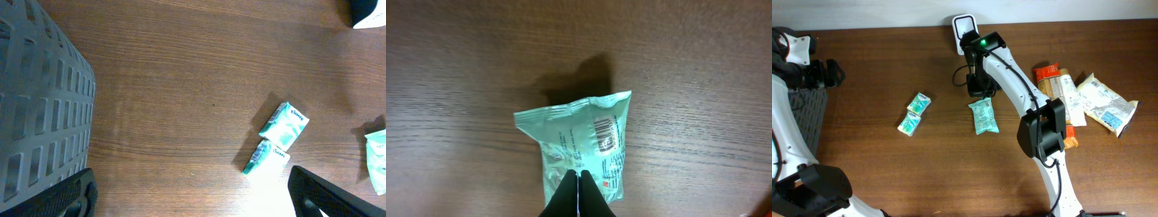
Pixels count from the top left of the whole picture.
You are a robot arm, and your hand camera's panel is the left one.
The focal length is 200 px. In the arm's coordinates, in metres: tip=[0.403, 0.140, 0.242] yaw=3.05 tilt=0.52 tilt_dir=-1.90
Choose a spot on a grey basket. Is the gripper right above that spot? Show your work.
Grey basket: pixel (36, 114)
Going straight down, the gripper lands at: (173, 134)
Gap right in the picture ≈ -0.105 m
Gap up in the picture ≈ 0.030 m
Picture right, in the arm's axes = (cos(yaw), sin(yaw)) = (cos(3.05), sin(3.05)) = (-0.996, 0.091)
Picture up, in the arm's axes = (-sin(yaw), cos(yaw)) = (-0.091, -0.996)
Move = gap right * picture right + gap up * picture up = -0.105 * (-0.996, 0.091) + 0.030 * (-0.091, -0.996) = (0.102, -0.039) m
Target = tip + move = (0.403, 0.140) + (0.102, -0.039) = (0.505, 0.101) m
Length of the move = sqrt(0.102^2 + (-0.039)^2) = 0.109 m
Lined up (within 0.02 m)? 0.109 >= 0.02, so no
